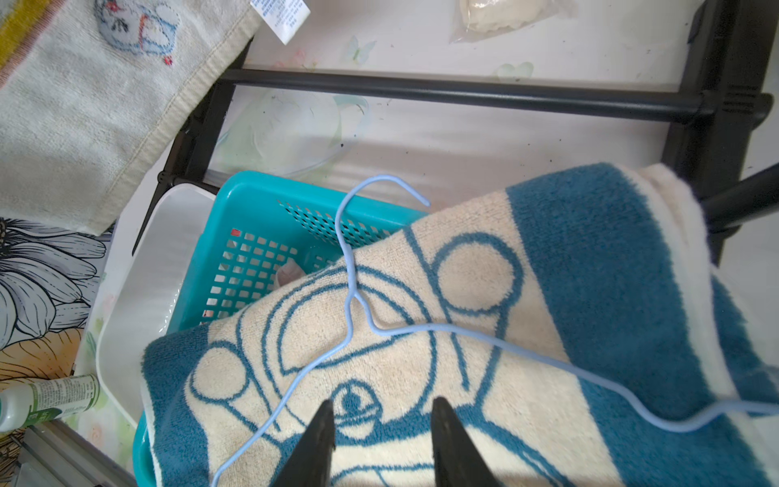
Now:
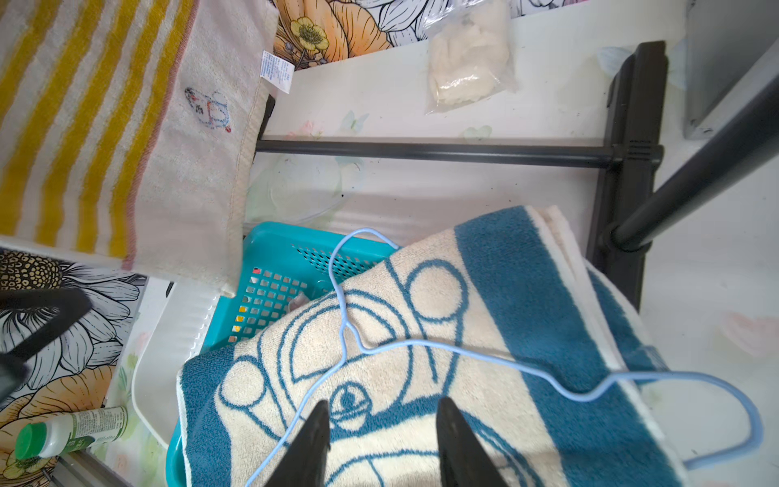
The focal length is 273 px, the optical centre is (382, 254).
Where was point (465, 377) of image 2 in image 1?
[505, 386]
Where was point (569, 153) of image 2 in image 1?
[640, 100]
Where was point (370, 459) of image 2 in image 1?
[378, 470]
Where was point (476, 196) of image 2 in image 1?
[507, 152]
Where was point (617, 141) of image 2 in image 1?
[707, 86]
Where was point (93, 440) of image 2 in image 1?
[59, 411]
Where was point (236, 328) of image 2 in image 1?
[212, 301]
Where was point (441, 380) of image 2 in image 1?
[474, 388]
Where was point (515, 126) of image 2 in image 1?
[562, 65]
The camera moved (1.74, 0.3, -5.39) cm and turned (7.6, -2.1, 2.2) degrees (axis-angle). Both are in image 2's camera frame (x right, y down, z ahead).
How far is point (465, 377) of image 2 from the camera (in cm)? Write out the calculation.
In image 1: (505, 386)
Lens distortion: small, but non-square pixels can throw off triangulation
Estimated depth ≈ 18.8 cm
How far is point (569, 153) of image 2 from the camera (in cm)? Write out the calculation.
In image 1: (640, 100)
Lens distortion: small, but non-square pixels can throw off triangulation
Estimated depth ≈ 27.1 cm
